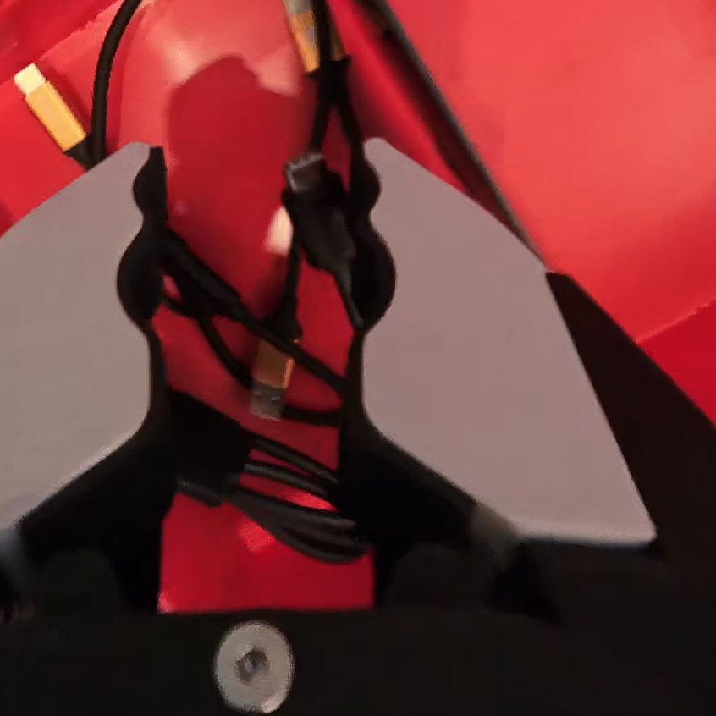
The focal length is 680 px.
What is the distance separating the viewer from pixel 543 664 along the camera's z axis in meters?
0.060

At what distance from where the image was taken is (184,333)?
0.757 feet

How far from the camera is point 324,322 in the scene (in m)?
0.232

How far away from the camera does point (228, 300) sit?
21.7 cm

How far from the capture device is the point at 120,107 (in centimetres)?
19.6

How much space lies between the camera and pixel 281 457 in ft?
0.742

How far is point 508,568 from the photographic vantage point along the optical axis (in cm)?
7.3

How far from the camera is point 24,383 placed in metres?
0.076

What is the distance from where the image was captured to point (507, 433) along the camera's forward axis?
7.9 centimetres
